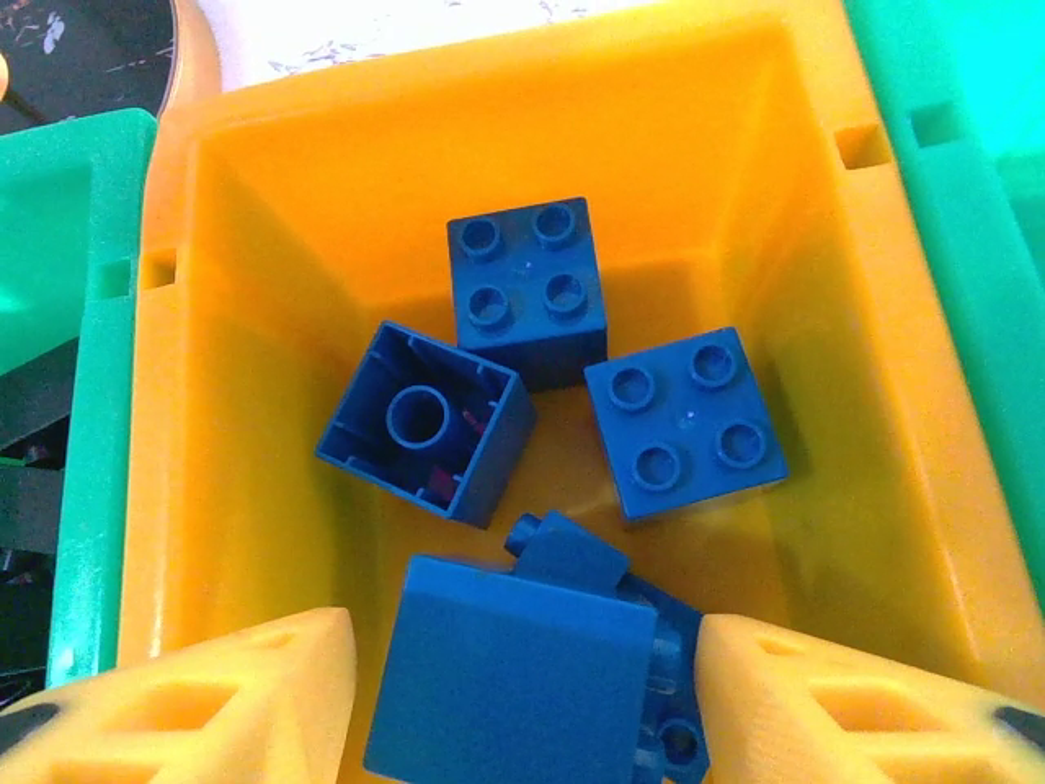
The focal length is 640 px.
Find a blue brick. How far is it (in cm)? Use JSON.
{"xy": [524, 268], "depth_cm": 13.6}
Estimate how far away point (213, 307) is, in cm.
10.7
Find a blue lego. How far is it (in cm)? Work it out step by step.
Pixel: (433, 420)
Opposite edges: (351, 383), (514, 461)
Span in the image = sqrt((514 - 351)^2 + (461 - 383)^2) = 181 px
Actual span: about 4.1 cm
Distance from the camera = focal length * actual span / span in the image = 640 * 4.1 / 181 = 14.5 cm
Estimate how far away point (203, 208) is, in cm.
10.9
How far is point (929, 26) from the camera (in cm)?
9.6
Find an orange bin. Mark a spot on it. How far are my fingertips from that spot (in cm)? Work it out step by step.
Where the fingertips would meet: at (526, 645), depth: about 9.3 cm
Orange bin: at (715, 131), depth: about 11.9 cm
Ahead = object depth - fingertip depth = 11.9 - 9.3 = 2.6 cm
Right of the fingertips: about 3.5 cm
Down from the fingertips: about -8.5 cm
Total distance = sqrt(ahead^2 + right^2 + down^2) = sqrt(2.6^2 + 3.5^2 + (-8.5)^2) = 9.6 cm
